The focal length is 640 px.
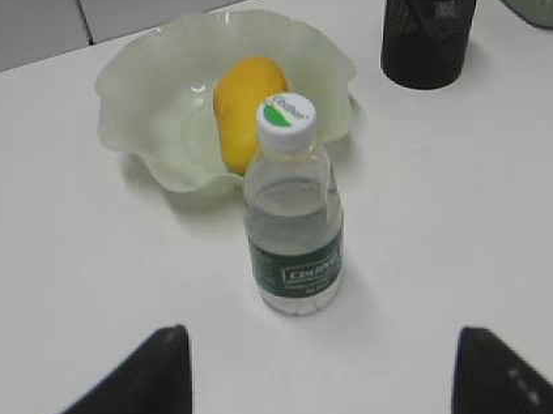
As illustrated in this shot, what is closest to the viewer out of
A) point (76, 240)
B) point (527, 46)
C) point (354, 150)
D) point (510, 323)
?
point (510, 323)

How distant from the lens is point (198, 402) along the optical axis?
40.8 cm

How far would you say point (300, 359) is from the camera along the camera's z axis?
1.382ft

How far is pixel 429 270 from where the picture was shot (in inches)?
18.11

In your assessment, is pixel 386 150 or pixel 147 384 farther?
pixel 386 150

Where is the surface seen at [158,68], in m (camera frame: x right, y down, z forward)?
(-0.103, -0.122, 0.572)

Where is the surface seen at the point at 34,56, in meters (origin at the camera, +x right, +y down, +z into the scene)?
(-0.234, -0.146, 0.639)

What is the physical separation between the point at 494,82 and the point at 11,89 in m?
0.45

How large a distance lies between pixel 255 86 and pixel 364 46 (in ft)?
0.55

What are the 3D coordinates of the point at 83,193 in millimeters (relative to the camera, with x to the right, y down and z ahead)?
(-155, -11, 527)

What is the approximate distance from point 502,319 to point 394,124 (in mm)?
202

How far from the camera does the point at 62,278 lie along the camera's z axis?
0.47m

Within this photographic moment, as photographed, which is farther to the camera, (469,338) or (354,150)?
(354,150)

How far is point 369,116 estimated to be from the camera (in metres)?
0.57

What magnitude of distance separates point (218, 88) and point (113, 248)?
158mm

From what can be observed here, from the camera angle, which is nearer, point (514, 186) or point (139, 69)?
point (514, 186)

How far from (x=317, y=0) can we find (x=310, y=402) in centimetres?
44.5

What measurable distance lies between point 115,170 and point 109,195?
2.7 cm

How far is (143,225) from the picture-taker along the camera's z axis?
50.2 centimetres

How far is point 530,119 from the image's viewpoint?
1.813ft

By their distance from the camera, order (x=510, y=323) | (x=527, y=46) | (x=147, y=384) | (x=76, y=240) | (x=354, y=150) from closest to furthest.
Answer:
1. (x=147, y=384)
2. (x=510, y=323)
3. (x=76, y=240)
4. (x=354, y=150)
5. (x=527, y=46)

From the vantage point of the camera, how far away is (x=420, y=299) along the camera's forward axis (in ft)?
1.46

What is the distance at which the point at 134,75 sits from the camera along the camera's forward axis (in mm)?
553
